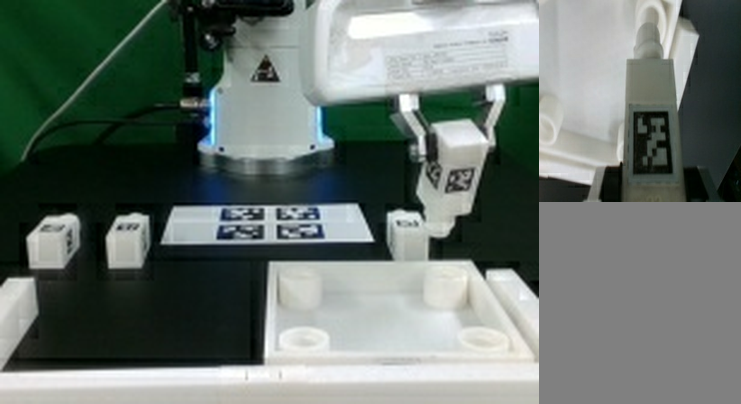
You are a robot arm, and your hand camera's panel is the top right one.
Say the depth of the tray located at (580, 63). Use a full sentence. -> The z-distance from the camera to the tray located at (580, 63) is 188 millimetres.
How do pixel (710, 153) and pixel (585, 126) compare, which is closer to the camera? Use a full sentence. -> For pixel (710, 153) versus pixel (585, 126), closer to the camera is pixel (585, 126).
Is it more than 400 millimetres from the camera to pixel (676, 66)? Yes or no? -> No
Find the distance between pixel (546, 65) and the tray located at (580, 63). Use a full sentence. -> The tray located at (580, 63) lies at a distance from pixel (546, 65) of about 42 millimetres.
Tell me the distance from the camera to pixel (721, 17). Use a full sentence. -> Relative to the camera, pixel (721, 17) sits at a depth of 180 millimetres.
please estimate depth for pixel (546, 65)
Use a full sentence. -> Pixel (546, 65) appears at a camera distance of 184 millimetres.
Next, the distance between pixel (676, 66) and pixel (710, 153). Use a full sentence. -> distance from pixel (676, 66) to pixel (710, 153) is roughly 148 millimetres
What is the distance between pixel (716, 45) and pixel (721, 17), measured point to point? Use a full sentence. -> The actual distance between pixel (716, 45) and pixel (721, 17) is close to 21 millimetres.
